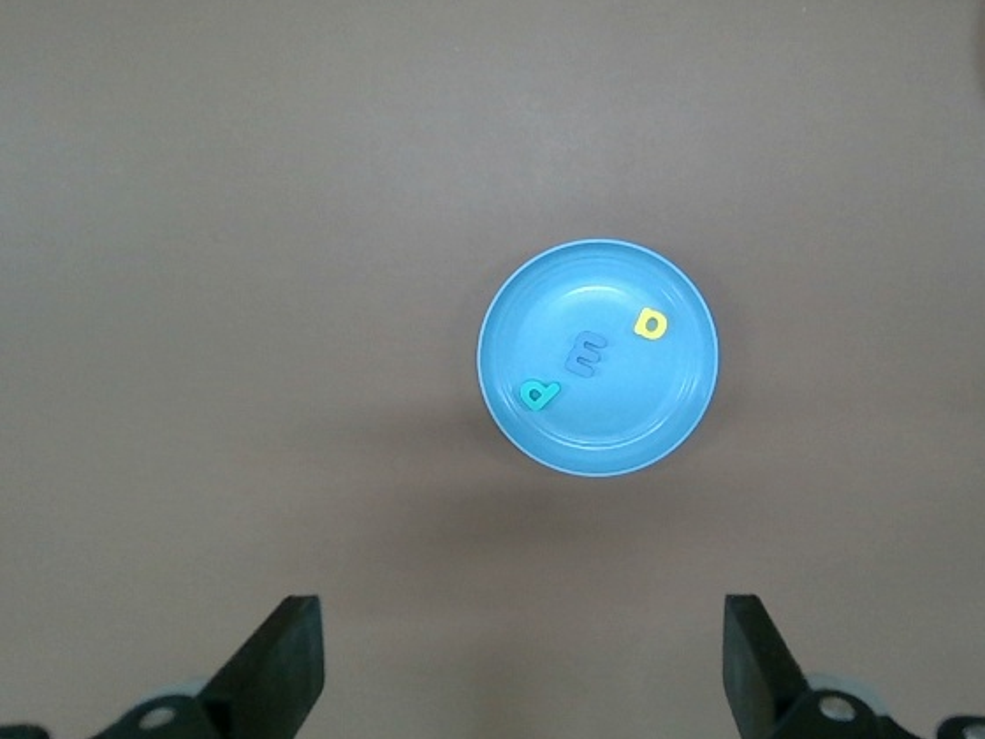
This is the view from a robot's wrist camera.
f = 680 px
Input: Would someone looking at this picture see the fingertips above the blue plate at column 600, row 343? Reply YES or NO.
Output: NO
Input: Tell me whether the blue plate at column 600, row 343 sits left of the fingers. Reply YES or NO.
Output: NO
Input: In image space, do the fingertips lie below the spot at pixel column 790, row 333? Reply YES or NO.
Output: YES
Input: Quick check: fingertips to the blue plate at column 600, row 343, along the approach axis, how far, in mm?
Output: around 414 mm
